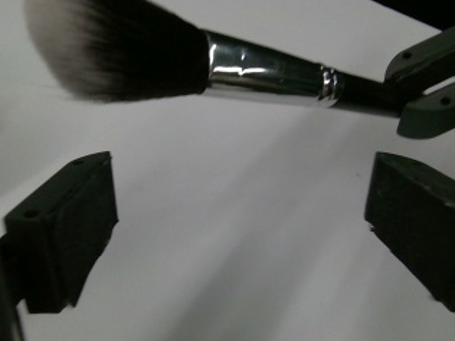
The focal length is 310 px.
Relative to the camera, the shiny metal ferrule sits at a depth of 77 mm.
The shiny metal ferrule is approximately 13 mm in width.
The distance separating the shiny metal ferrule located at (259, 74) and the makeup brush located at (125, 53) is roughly 34 mm.
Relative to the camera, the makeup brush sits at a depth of 57 mm.
